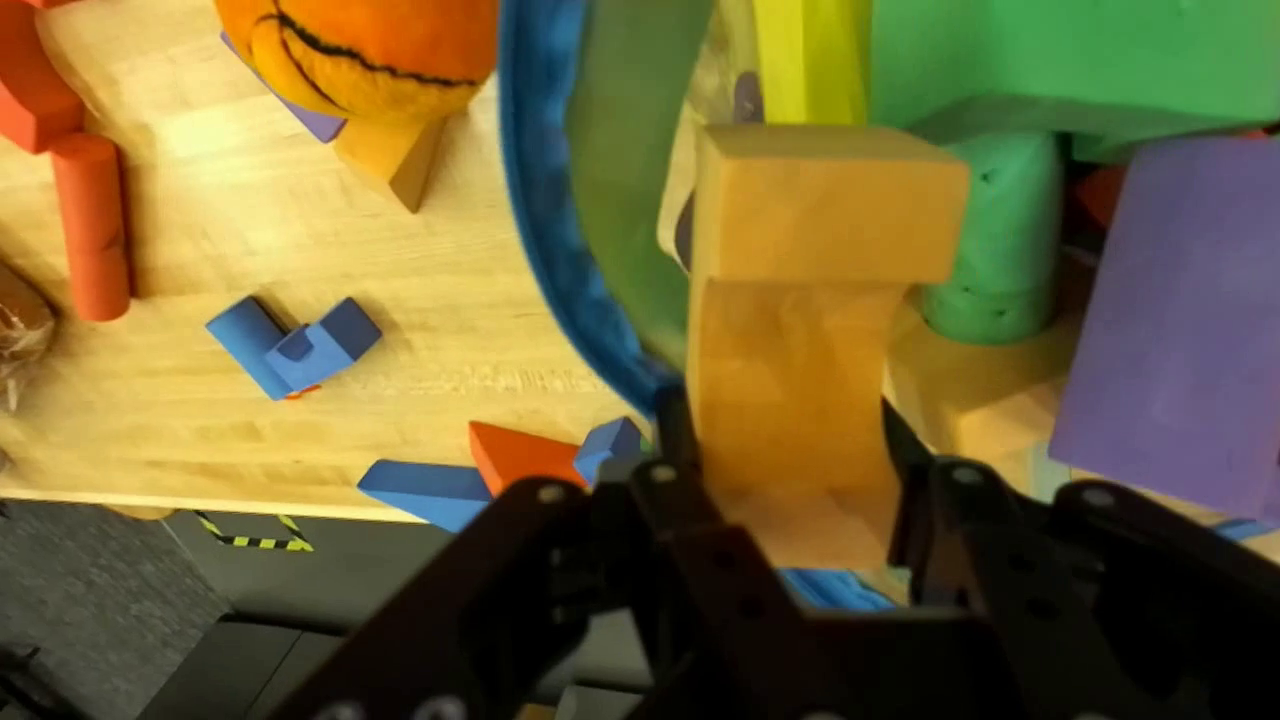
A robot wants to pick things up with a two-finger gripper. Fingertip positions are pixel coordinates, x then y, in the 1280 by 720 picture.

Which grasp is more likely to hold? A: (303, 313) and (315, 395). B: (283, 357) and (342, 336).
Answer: A

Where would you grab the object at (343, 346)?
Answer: [[281, 310], [341, 382]]

